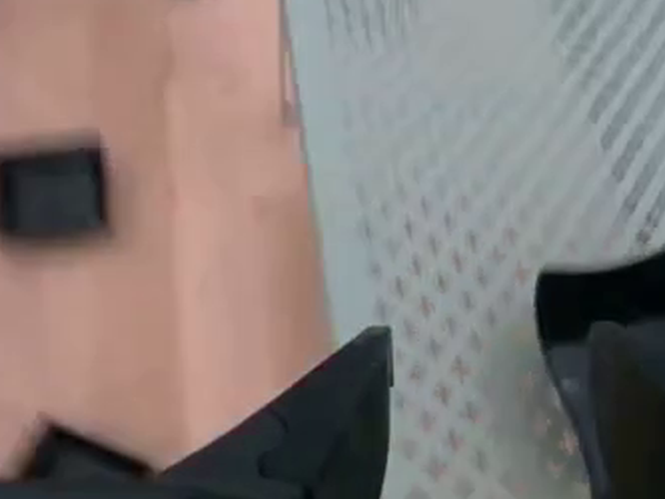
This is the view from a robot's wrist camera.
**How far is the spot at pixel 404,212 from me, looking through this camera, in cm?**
25.0 cm

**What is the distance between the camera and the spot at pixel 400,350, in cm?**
22.8 cm

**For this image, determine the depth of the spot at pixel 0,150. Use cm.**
40.9 cm

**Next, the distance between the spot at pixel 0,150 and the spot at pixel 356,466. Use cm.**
39.6 cm

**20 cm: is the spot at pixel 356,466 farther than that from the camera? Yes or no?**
No

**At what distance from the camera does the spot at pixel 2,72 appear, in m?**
0.446 m

